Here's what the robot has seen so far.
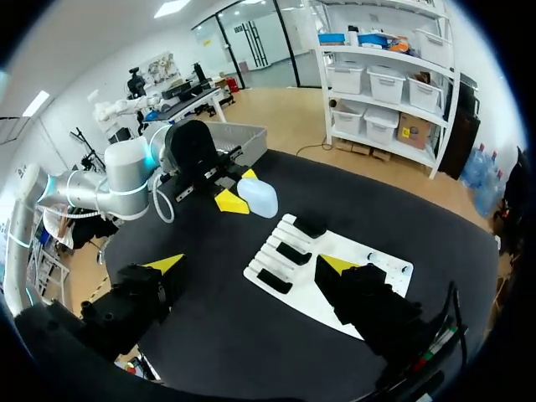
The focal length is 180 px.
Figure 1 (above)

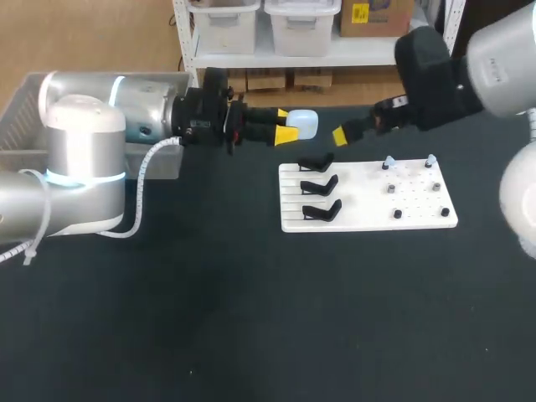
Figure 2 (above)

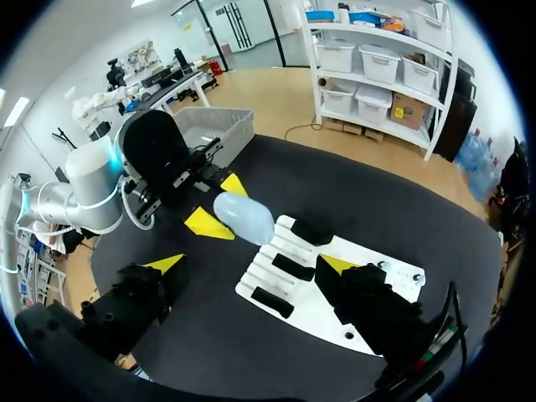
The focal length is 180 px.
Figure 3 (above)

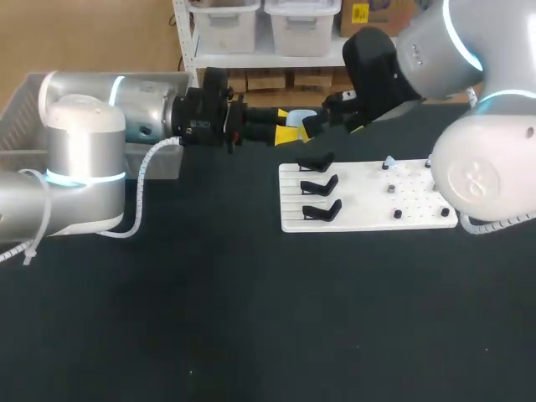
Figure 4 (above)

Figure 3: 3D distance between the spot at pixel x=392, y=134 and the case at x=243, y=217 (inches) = 64
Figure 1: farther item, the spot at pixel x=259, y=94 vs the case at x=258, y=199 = spot at pixel x=259, y=94
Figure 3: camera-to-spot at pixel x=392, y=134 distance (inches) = 44
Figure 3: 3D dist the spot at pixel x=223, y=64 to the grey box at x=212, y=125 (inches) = 167
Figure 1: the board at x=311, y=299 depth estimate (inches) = 10
